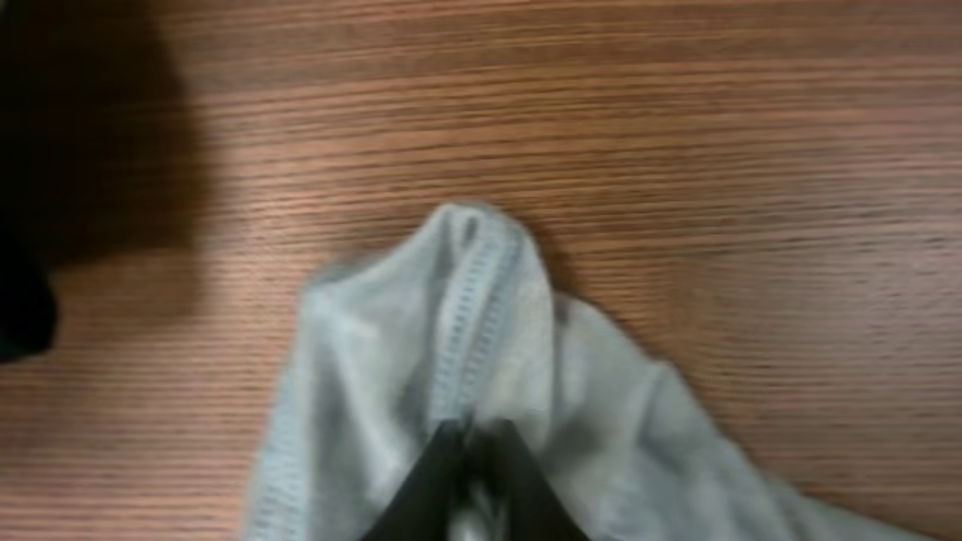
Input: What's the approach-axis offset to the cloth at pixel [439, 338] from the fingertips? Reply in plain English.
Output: The axial distance from the jaws to the cloth at pixel [439, 338] is 0.03 m.
